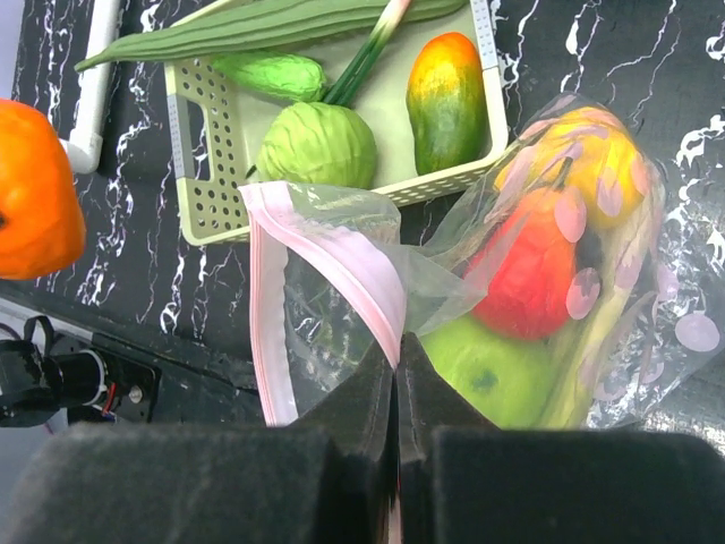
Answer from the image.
Judging from the image, how far is the point at (357,396) from the point at (376,93)? (in centimeters) A rough figure will do. Reply in plain English.
=> Roughly 40 centimetres in a straight line.
Need depth of the point at (288,25) from the camera. (in centimeters) A rough figure will do. Reply in plain English.
=> Estimated at 43 centimetres.
Camera-to-point at (357,396) range? (in centimeters) A rough figure will do. Reply in plain English.
=> Somewhere near 9 centimetres.
Which of these two is further from the camera: the point at (224,189), the point at (660,144)? Reply in plain English.
=> The more distant is the point at (224,189).
I want the one farther from the camera, the point at (65,297) or the point at (376,93). Reply in plain English.
=> The point at (65,297) is further away.
Tell me the distance from the camera to the point at (114,278). (in centimeters) A rough figure will do. Reply in plain English.
=> 62 centimetres from the camera.
Based on this photo, what's the distance between the point at (65,297) and the point at (288,25)? (in centimeters) A rough figure will do. Reply in plain English.
=> roughly 47 centimetres
